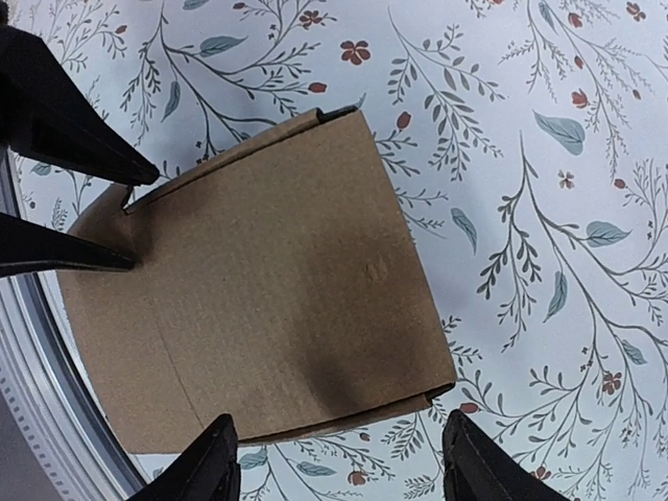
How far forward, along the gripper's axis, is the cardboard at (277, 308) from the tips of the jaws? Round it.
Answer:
4 centimetres.
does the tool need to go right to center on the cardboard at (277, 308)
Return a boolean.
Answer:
False
